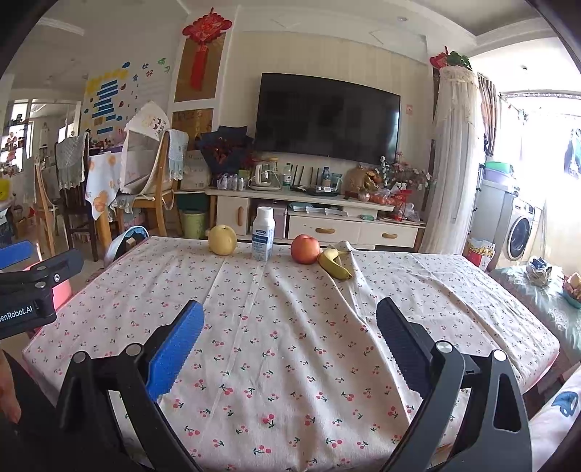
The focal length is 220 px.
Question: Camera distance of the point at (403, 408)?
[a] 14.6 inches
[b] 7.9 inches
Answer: [b] 7.9 inches

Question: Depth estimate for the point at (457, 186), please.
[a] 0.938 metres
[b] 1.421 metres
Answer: [b] 1.421 metres

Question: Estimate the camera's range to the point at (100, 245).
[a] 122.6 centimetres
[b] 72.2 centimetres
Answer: [a] 122.6 centimetres

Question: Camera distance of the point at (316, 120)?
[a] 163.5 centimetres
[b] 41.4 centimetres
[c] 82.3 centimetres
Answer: [a] 163.5 centimetres

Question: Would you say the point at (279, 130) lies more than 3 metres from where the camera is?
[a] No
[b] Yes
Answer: [a] No

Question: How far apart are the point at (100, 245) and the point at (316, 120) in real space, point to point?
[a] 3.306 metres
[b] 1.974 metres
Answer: [b] 1.974 metres

